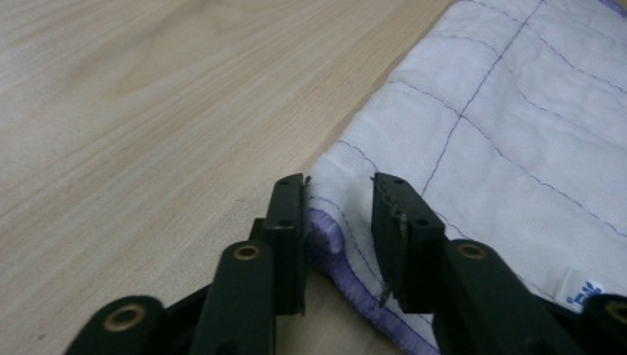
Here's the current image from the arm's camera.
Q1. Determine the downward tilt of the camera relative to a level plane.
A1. 59°

